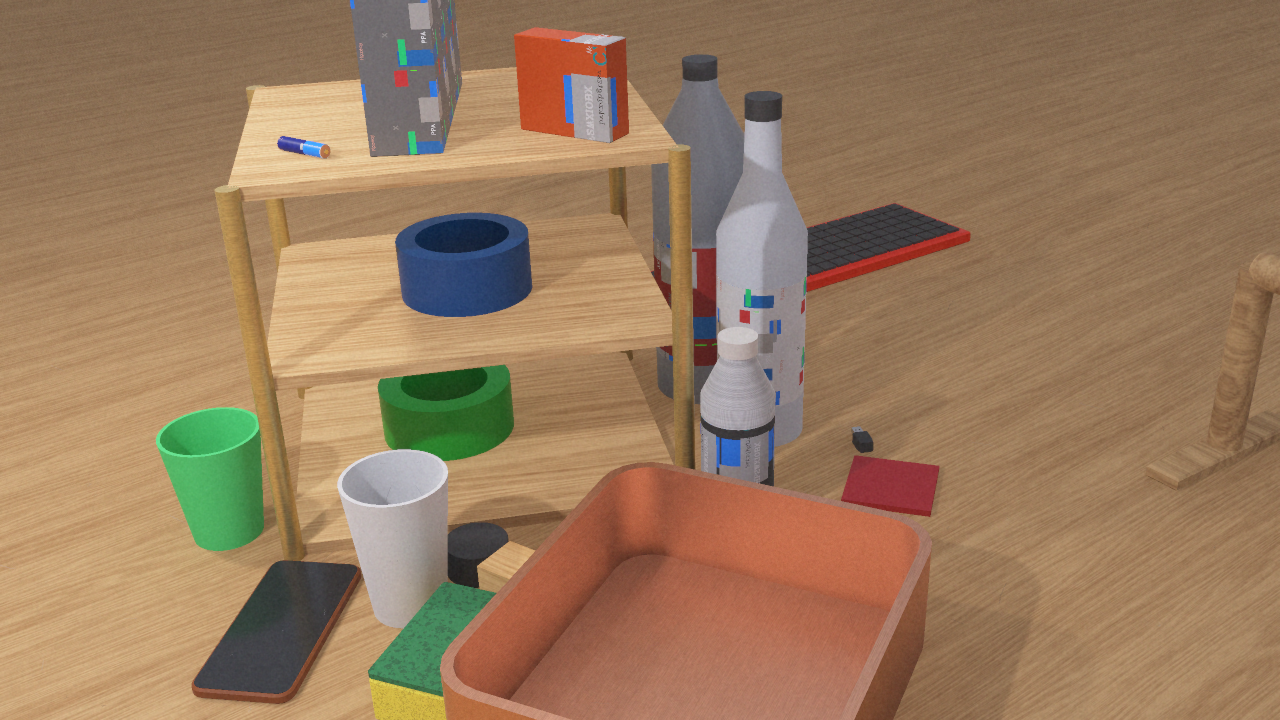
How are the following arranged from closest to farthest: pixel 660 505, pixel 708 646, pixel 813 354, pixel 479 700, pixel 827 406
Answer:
pixel 479 700, pixel 708 646, pixel 660 505, pixel 827 406, pixel 813 354

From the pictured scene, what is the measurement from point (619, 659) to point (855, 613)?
17.1 centimetres

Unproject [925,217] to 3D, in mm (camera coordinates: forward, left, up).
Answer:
(1568, -347, 173)

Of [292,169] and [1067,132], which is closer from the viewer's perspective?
[292,169]

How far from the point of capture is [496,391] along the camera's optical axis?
1109 mm

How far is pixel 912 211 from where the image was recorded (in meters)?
1.588

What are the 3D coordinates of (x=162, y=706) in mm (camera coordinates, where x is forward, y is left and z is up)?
(851, 315, -228)

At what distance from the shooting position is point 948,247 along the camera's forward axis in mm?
1519

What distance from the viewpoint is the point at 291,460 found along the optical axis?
1.131 metres

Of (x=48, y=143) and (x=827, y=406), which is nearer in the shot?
(x=827, y=406)

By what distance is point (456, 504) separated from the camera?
1040mm

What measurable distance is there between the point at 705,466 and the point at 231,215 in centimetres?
39.2

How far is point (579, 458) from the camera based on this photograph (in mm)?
1098

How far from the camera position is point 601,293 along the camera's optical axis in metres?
1.050

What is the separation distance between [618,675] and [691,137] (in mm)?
467

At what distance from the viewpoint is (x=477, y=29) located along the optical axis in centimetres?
267.9

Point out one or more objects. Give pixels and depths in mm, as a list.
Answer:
- battery (303, 147): 920 mm
- plug (861, 440): 1108 mm

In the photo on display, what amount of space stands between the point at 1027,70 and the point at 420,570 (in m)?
1.707
